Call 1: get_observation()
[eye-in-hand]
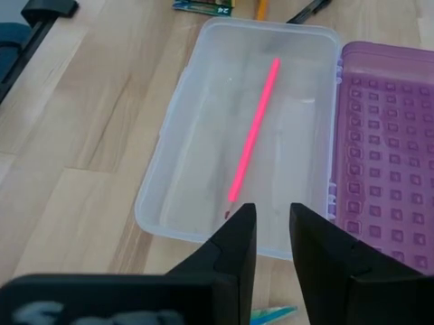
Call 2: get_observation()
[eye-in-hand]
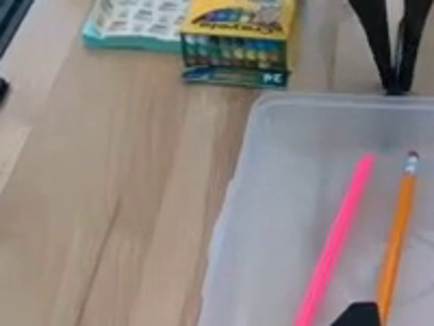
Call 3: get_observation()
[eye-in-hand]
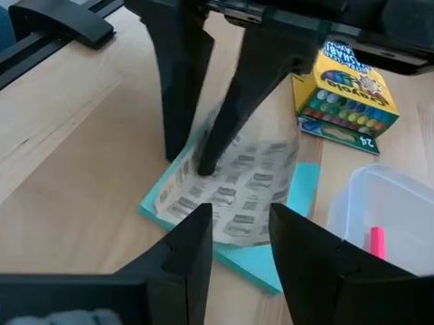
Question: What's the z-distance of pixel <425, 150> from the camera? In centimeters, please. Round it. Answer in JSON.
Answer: {"value_cm": 25}

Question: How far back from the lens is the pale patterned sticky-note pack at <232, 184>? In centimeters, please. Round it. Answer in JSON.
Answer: {"value_cm": 16}

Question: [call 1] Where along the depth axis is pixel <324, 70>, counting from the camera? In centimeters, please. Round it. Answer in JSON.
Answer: {"value_cm": 28}

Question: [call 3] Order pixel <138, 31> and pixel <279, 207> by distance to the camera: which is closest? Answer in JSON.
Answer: {"value": "pixel <279, 207>"}

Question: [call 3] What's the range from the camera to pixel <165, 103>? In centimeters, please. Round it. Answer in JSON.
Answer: {"value_cm": 15}

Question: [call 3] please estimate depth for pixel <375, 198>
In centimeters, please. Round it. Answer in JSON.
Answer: {"value_cm": 17}

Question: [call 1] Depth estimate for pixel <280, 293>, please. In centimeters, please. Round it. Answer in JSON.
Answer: {"value_cm": 21}

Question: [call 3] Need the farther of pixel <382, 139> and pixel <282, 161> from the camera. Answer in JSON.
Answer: {"value": "pixel <382, 139>"}

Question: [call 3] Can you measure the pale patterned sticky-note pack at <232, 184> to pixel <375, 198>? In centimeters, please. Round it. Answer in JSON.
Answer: {"value_cm": 8}

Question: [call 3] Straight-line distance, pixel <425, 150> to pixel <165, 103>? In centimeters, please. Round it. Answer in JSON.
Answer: {"value_cm": 23}

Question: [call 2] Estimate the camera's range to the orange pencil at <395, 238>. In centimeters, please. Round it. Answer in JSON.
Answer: {"value_cm": 37}

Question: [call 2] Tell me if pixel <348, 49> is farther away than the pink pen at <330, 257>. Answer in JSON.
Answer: {"value": true}

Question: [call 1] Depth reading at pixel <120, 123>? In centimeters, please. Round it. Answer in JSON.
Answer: {"value_cm": 28}

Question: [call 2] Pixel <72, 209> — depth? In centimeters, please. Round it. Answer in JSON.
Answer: {"value_cm": 42}

